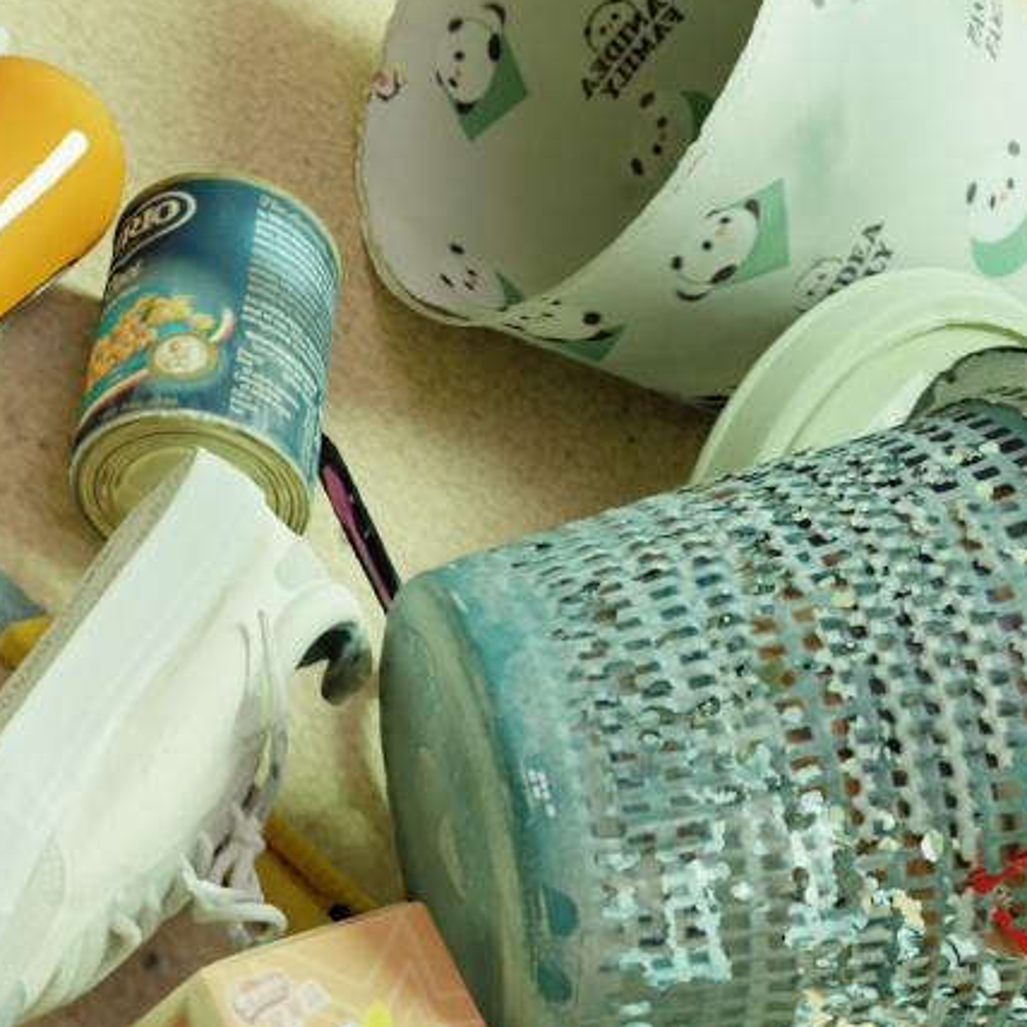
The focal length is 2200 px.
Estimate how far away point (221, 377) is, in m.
0.660
